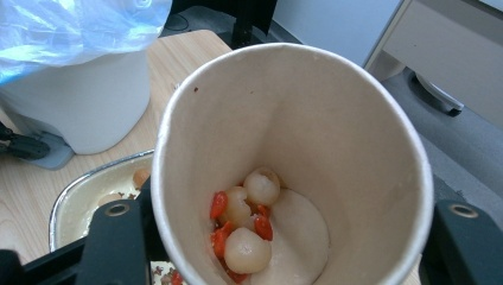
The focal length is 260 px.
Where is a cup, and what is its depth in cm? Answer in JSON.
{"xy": [291, 159], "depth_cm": 14.6}
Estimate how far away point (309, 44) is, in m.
1.709
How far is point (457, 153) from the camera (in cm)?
142.9
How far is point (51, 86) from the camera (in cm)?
27.4
